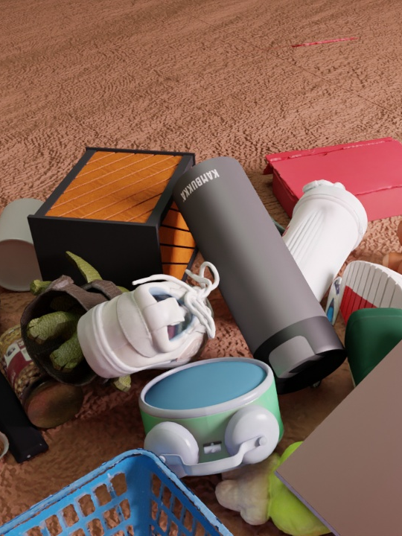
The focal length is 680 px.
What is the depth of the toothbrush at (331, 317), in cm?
76.5
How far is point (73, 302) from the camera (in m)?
0.628
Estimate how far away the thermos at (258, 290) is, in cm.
69.3
